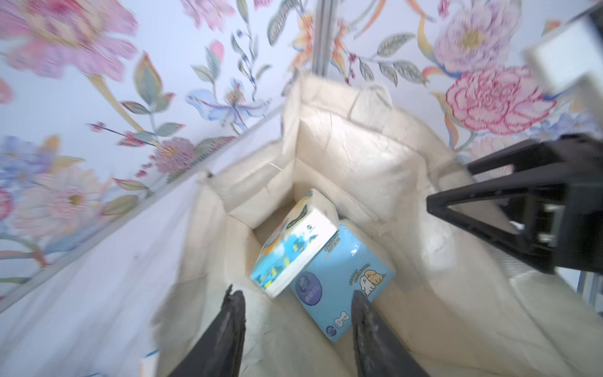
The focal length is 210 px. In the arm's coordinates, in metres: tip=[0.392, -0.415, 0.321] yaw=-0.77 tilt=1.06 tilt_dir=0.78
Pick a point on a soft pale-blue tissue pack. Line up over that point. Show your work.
Soft pale-blue tissue pack: pixel (352, 264)
Spot straight below the gripper: (294, 324)
Gap right in the image ≈ 0.079 m
Gap up in the image ≈ 0.062 m
Image right, in the arm's axes = (cos(yaw), sin(yaw)) = (cos(-0.77), sin(-0.77)) = (0.718, -0.696)
Image up, in the arm's axes = (-sin(yaw), cos(yaw)) = (0.696, 0.718)
Move = gap right × image right + gap up × image up = 0.079 × (0.718, -0.696) + 0.062 × (0.696, 0.718) = (0.100, -0.010) m
New position = tip + move = (0.392, -0.415) + (0.100, -0.010) = (0.492, -0.425) m
Length of the move = √(0.100² + (-0.010)²) = 0.100 m
Lined up already (within 0.02 m)? 0.100 ≥ 0.02, so no
